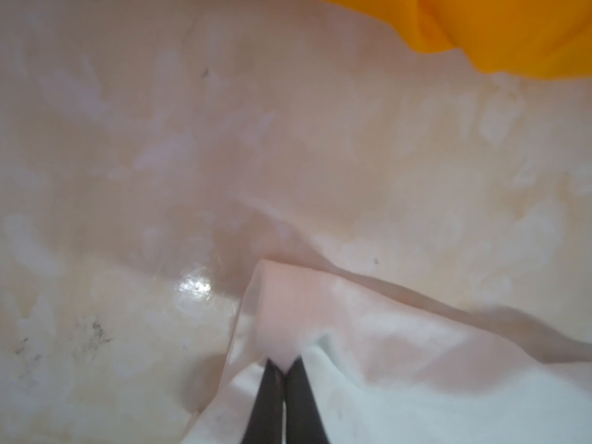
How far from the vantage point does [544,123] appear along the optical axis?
0.329 feet

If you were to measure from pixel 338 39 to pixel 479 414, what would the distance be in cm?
17.4

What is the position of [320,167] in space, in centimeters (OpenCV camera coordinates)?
(0.9, -1.9, 9.7)

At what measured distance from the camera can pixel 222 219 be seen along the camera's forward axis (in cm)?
9.9

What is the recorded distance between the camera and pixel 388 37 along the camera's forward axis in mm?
86

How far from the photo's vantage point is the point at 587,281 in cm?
12.4

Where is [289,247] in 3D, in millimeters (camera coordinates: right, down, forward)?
(-3, 9, 105)

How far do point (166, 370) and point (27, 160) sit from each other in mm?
95

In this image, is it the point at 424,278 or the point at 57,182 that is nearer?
the point at 57,182

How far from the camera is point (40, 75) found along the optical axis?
7.9 cm

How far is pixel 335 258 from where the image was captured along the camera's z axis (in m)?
0.108

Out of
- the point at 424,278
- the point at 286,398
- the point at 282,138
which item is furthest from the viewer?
the point at 424,278

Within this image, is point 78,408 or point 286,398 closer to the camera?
point 286,398

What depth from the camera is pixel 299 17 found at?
8.2cm

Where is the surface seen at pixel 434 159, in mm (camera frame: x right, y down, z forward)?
(52, -22, 100)

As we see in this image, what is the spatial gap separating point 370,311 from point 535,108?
3.69 inches

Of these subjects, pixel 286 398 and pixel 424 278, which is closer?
pixel 286 398

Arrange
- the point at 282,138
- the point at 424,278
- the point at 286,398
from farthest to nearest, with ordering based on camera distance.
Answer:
1. the point at 424,278
2. the point at 282,138
3. the point at 286,398

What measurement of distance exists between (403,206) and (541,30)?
5.7 centimetres

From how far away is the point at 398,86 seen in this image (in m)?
0.091

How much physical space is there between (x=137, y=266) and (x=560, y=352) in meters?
0.201

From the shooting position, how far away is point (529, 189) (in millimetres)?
108

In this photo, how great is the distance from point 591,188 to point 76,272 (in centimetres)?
20.9
